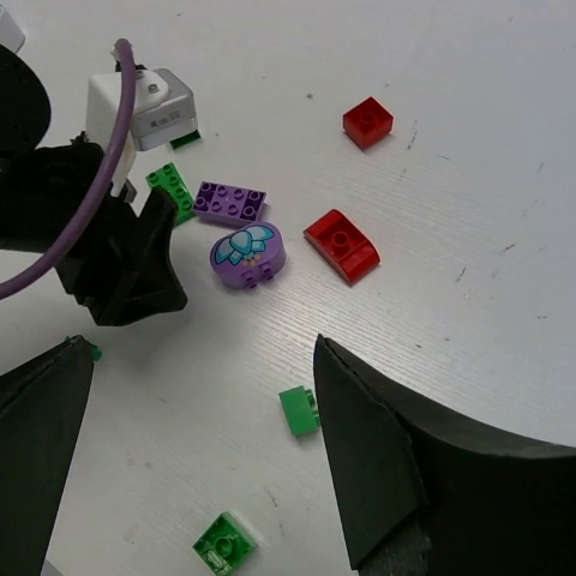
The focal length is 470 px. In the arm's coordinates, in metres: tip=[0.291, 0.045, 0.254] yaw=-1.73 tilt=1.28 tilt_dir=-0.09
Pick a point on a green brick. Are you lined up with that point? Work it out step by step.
Green brick: pixel (299, 411)
Where the gripper would land, going straight down: (281, 430)
Gap right in the image ≈ 0.017 m
Gap up in the image ≈ 0.010 m
Image right, in the arm's axes = (cos(yaw), sin(yaw)) = (cos(-1.73), sin(-1.73)) = (-0.159, -0.987)
Image up, in the arm's axes = (-sin(yaw), cos(yaw)) = (0.987, -0.159)
Move = gap right * image right + gap up * image up = 0.017 * (-0.159, -0.987) + 0.010 * (0.987, -0.159) = (0.007, -0.018) m
Target = tip + move = (0.291, 0.045) + (0.007, -0.018) = (0.298, 0.027) m
Length of the move = sqrt(0.007^2 + (-0.018)^2) = 0.019 m
Lined up (within 0.02 m)? 0.019 < 0.02, so yes
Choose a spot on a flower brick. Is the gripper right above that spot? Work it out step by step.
Flower brick: pixel (246, 258)
Where the gripper would land, going straight down: (281, 430)
Gap right in the image ≈ -0.020 m
Gap up in the image ≈ 0.135 m
Image right, in the arm's axes = (cos(yaw), sin(yaw)) = (cos(-1.73), sin(-1.73)) = (-0.159, -0.987)
Image up, in the arm's axes = (-sin(yaw), cos(yaw)) = (0.987, -0.159)
Move = gap right * image right + gap up * image up = -0.020 * (-0.159, -0.987) + 0.135 * (0.987, -0.159) = (0.136, -0.002) m
Target = tip + move = (0.291, 0.045) + (0.136, -0.002) = (0.427, 0.043) m
Length of the move = sqrt(0.136^2 + (-0.002)^2) = 0.136 m
Lined up (within 0.02 m)? 0.136 >= 0.02, so no
